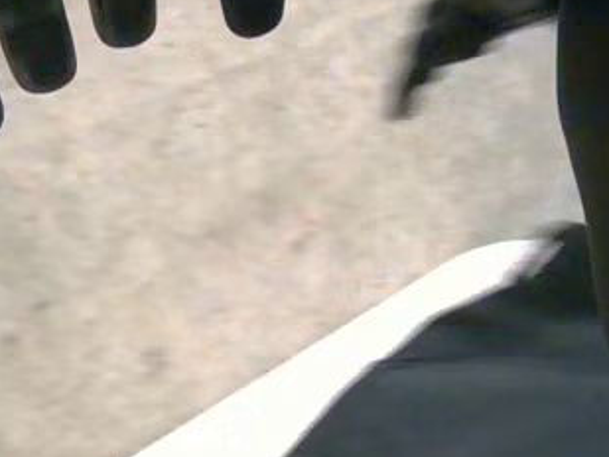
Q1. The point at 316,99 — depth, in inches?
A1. 34.3 in.

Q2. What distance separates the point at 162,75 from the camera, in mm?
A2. 773 mm.

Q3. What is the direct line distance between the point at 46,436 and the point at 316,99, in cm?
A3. 45.5 cm.

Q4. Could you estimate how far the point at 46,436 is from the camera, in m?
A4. 0.675 m.

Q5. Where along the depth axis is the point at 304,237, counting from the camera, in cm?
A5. 84.6 cm.

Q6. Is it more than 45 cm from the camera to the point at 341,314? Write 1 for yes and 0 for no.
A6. 1

